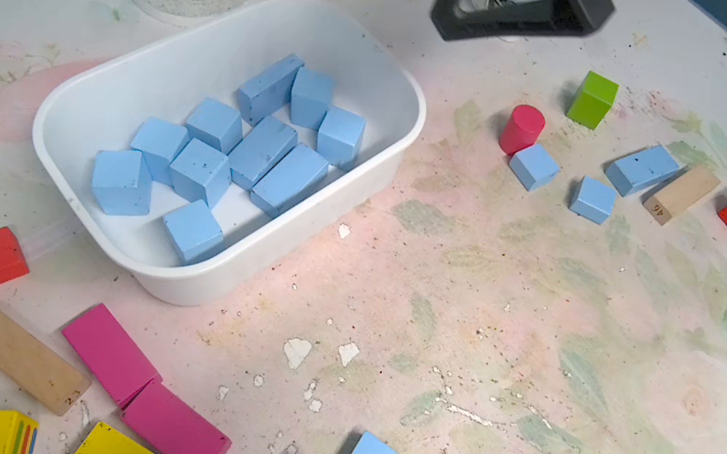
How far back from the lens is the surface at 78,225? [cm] 34.9
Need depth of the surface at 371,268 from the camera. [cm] 36.6
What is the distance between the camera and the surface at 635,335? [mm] 372
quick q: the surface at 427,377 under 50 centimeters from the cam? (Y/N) Y
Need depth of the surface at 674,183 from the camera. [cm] 44.8
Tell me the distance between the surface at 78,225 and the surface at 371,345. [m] 0.220
